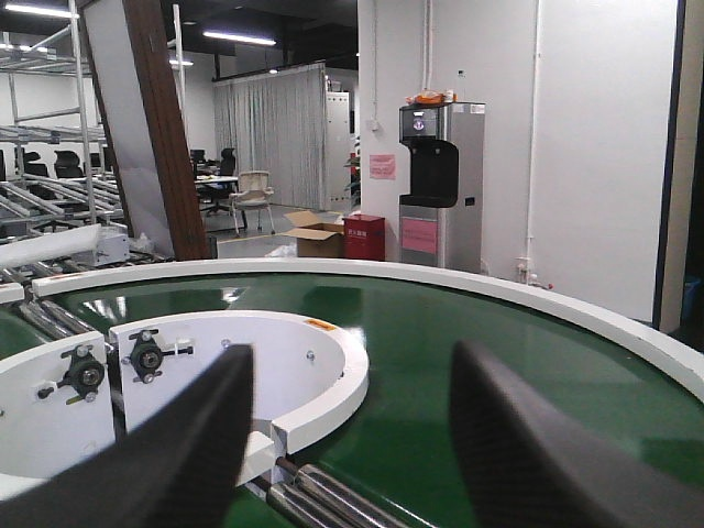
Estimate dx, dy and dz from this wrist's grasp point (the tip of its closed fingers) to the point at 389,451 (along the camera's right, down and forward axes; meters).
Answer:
(0.048, 0.231, 0.578)

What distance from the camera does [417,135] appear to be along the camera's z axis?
3.44m

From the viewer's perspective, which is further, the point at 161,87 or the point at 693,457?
the point at 161,87

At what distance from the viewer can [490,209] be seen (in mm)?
3706

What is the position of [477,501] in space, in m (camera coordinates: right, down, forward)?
(0.026, 0.052, 0.113)

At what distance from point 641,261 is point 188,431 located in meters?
3.46

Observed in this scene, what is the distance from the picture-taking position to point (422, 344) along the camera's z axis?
1059mm

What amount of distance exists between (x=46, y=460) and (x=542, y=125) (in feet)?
10.39

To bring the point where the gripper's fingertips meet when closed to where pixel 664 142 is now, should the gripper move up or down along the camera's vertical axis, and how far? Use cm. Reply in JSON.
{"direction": "up", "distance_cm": 59.6}

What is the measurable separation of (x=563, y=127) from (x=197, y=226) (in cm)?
231.9

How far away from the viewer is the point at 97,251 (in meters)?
1.90

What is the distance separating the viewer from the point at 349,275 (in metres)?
1.61

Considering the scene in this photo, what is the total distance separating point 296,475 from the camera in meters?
0.65

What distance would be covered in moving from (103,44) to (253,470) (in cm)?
193.7

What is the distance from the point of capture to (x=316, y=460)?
68.3 centimetres

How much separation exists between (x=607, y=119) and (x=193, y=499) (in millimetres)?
3449

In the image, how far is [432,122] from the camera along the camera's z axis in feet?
10.97

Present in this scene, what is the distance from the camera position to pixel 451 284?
145.0 cm

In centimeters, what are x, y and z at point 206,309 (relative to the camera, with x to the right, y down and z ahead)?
(-35.1, 15.1, 131.3)

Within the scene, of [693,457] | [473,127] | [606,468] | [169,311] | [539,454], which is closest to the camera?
[606,468]

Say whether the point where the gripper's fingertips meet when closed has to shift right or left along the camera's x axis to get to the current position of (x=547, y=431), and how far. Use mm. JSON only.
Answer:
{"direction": "right", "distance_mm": 34}

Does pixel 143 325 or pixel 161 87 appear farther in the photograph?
pixel 161 87

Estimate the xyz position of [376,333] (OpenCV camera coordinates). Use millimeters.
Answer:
(51, 180, 1128)

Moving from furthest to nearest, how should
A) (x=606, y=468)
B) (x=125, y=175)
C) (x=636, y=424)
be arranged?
(x=125, y=175) → (x=636, y=424) → (x=606, y=468)

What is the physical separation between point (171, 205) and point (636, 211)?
2.52 m

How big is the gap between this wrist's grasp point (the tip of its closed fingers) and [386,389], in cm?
77.6
